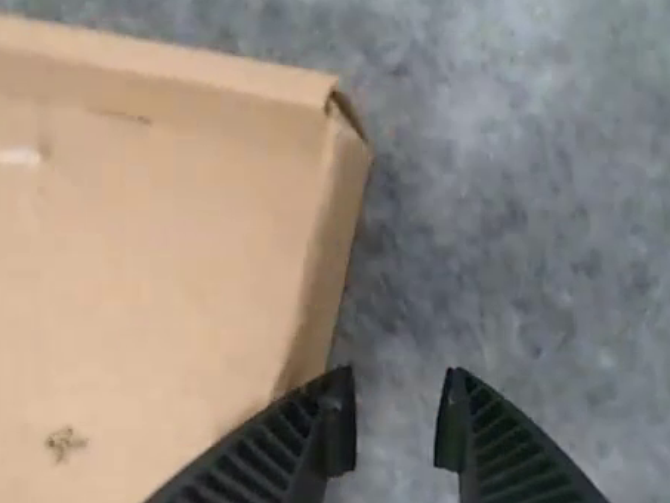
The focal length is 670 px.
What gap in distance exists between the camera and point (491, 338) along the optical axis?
0.14m

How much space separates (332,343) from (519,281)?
0.04 metres

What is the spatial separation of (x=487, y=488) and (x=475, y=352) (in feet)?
0.16

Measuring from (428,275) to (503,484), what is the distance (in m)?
0.06

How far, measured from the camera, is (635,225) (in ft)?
0.44

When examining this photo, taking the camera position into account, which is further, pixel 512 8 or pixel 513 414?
pixel 512 8

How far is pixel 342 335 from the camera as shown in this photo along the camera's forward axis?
15.1 centimetres

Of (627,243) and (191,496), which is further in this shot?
(627,243)

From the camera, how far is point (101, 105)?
6.34 inches

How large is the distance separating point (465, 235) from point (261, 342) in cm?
5.2

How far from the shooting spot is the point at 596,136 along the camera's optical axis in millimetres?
139

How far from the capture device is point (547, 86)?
0.14 m

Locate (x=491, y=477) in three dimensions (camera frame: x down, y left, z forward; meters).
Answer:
(0.034, -0.023, 0.097)

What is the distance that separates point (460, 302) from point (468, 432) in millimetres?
40

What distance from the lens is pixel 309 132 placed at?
0.503 feet

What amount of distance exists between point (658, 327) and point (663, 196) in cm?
2.7

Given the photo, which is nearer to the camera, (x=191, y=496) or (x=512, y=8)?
(x=191, y=496)

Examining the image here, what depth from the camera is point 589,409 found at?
0.13 m

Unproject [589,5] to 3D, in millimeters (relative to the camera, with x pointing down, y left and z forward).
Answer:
(-53, -55, 142)

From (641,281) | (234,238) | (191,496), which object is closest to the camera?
(191,496)

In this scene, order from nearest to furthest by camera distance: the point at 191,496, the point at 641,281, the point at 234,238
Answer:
1. the point at 191,496
2. the point at 641,281
3. the point at 234,238

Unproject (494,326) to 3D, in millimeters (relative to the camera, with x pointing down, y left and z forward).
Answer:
(16, -34, 141)

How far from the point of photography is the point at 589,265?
13.7 cm
